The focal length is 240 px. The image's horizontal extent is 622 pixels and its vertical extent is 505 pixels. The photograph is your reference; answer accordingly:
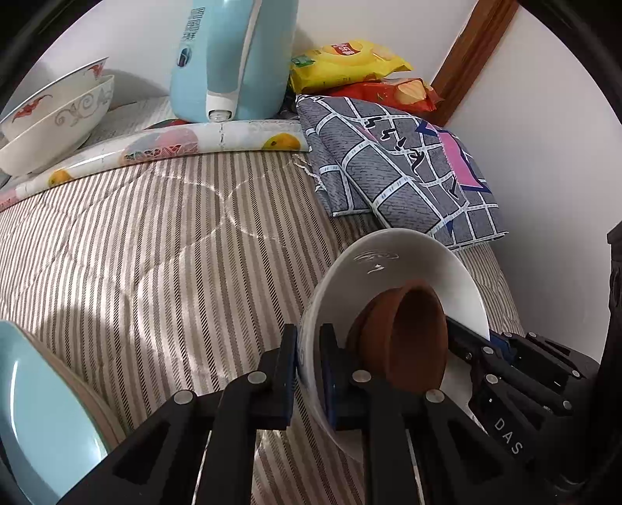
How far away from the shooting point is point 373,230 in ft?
0.716

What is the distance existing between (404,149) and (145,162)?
271 millimetres

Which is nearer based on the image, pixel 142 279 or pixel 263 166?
pixel 142 279

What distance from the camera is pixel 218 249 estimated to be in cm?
16.4

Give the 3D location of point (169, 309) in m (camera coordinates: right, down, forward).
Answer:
(-0.089, 0.026, 0.135)

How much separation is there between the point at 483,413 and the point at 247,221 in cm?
19.6

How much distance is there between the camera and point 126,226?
0.149m

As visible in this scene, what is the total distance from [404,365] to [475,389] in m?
0.047

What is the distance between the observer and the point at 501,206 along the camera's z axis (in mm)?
341

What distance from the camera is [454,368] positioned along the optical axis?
0.420ft

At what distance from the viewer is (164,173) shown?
0.181 metres

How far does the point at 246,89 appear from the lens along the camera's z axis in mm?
186

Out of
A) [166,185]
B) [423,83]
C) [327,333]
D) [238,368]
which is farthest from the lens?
[423,83]

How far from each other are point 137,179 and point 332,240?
0.623ft

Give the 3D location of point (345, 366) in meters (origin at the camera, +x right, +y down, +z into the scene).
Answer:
(0.014, 0.037, 0.084)

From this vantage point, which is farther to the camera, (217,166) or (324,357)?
(217,166)

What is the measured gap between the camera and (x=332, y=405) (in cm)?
6.9

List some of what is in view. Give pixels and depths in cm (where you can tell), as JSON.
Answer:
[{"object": "blue kettle", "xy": [233, 58]}, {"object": "white bowl", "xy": [408, 264], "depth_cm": 13.8}, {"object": "striped quilt", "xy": [156, 253], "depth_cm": 14.8}]
